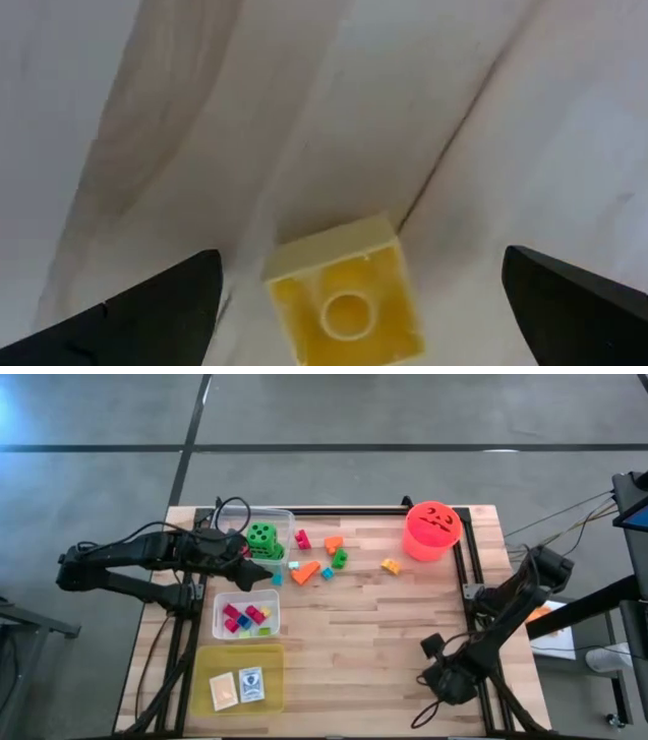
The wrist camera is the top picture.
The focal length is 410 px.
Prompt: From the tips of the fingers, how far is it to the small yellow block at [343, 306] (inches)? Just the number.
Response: 0.7

